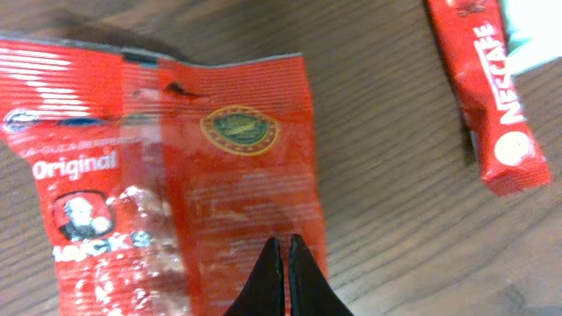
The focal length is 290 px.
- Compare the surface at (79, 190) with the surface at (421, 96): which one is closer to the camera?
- Looking at the surface at (79, 190) and the surface at (421, 96), the camera sits closer to the surface at (79, 190).
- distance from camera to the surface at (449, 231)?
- The range from the camera to the surface at (449, 231) is 142 mm.
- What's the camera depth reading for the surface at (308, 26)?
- Along the camera's viewing axis, the surface at (308, 26) is 133 mm out.
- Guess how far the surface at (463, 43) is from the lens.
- The distance from the camera to the surface at (463, 43) is 129 mm.
